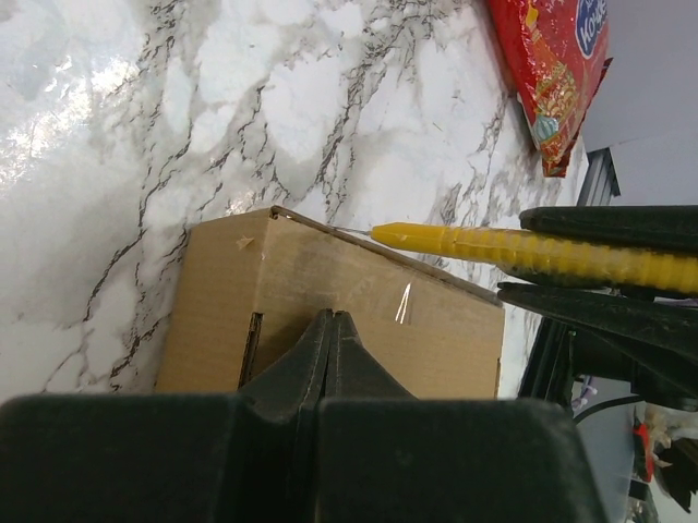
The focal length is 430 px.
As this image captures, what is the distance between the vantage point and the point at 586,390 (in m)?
0.56

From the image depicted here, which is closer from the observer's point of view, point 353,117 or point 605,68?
point 353,117

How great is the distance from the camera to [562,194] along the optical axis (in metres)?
0.50

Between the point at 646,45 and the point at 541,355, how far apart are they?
0.39 m

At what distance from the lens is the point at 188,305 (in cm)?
15.7

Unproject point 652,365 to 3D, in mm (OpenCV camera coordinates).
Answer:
(82, 27, 116)

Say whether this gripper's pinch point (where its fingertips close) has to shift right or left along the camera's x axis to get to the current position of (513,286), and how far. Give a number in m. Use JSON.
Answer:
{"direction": "right", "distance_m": 0.049}

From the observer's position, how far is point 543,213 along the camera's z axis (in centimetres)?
10.8

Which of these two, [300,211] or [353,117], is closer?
[300,211]

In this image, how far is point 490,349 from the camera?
0.781 ft

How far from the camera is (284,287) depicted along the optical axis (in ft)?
0.45

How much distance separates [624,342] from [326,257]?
0.307 ft

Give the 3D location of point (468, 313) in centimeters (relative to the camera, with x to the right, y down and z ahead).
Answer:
(6.0, 2.4, 22.0)

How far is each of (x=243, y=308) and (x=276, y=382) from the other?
0.05m

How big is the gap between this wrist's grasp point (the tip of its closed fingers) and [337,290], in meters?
0.01

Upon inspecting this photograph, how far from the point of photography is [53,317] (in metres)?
0.14

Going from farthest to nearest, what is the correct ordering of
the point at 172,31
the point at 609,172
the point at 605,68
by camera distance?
1. the point at 609,172
2. the point at 605,68
3. the point at 172,31

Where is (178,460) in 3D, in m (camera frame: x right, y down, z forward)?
(-0.012, 0.014, 0.030)

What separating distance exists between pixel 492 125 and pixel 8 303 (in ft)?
1.16

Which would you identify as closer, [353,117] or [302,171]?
[302,171]

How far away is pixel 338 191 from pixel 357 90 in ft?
0.20

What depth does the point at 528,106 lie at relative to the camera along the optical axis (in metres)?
0.38

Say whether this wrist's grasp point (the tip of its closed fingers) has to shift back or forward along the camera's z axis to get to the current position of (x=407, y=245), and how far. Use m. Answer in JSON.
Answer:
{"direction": "back", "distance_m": 0.026}

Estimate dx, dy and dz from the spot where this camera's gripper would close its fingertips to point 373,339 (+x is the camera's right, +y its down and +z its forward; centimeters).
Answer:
(1.5, 1.0, 2.0)

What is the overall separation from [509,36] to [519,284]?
0.32m

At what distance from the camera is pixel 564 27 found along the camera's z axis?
36.7 centimetres

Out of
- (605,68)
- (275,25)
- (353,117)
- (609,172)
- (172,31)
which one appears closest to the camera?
(172,31)
